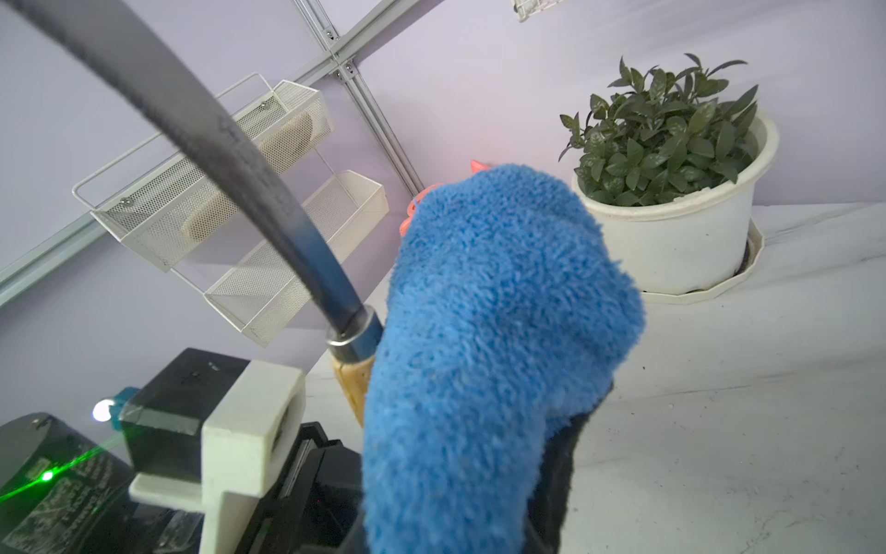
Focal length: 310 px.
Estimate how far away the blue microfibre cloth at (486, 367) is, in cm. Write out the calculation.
Real span: about 4.9 cm
Endpoints: (379, 346), (606, 392)
Span in the image = sqrt((606 - 379)^2 + (392 - 346)^2) = 232 px
Distance from the camera = focal length * real span / span in the image = 310 * 4.9 / 232 = 6.5 cm
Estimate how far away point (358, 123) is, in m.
0.699
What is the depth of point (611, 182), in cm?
31.6
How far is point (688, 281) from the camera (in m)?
0.331
